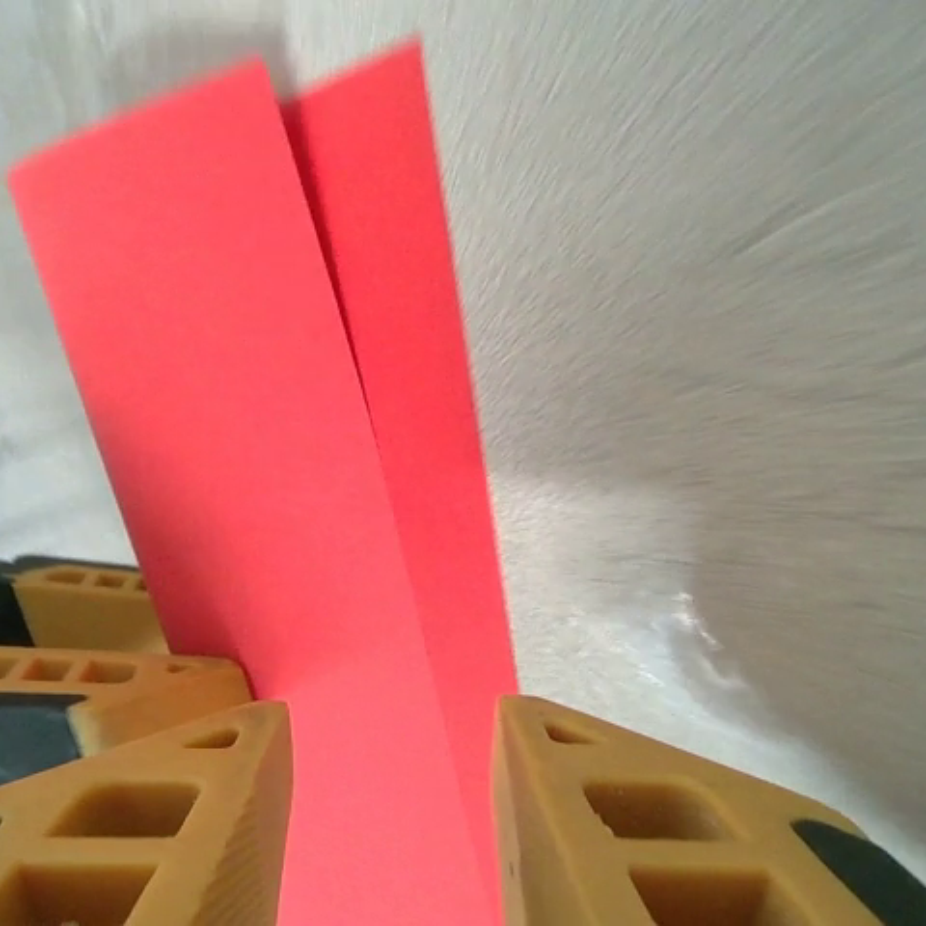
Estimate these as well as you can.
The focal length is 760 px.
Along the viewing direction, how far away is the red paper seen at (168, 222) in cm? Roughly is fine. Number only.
13
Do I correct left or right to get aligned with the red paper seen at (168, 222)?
left
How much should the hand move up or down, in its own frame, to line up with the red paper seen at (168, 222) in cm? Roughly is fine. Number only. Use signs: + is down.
-5
